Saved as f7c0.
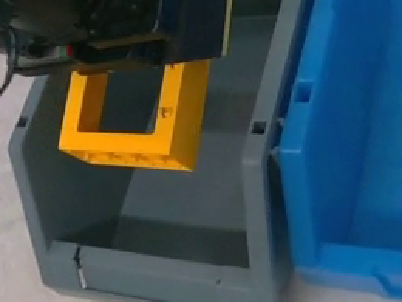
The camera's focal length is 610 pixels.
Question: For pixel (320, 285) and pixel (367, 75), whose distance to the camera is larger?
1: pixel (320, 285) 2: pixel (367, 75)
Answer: 2

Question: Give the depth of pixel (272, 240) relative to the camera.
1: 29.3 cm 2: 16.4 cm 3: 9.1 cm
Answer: 1

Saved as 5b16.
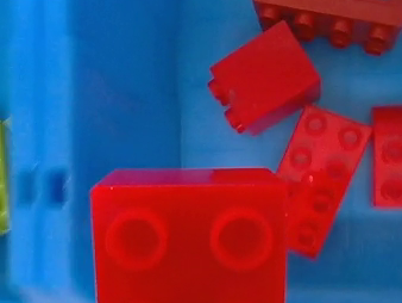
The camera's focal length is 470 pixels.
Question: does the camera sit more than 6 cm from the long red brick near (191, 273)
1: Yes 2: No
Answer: 1

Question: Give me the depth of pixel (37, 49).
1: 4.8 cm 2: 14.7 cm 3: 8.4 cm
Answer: 2

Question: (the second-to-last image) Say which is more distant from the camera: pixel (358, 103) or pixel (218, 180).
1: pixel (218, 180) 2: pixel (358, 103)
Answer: 1

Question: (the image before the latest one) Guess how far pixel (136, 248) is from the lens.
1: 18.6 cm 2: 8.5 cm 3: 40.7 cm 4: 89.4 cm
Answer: 3

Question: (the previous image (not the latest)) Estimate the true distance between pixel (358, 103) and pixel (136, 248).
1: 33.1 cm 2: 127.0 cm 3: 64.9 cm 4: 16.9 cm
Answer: 4

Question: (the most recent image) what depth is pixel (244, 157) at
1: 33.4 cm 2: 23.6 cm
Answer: 2

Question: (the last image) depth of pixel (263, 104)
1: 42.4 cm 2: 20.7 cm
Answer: 2

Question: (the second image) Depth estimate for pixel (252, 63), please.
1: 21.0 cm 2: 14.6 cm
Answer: 1

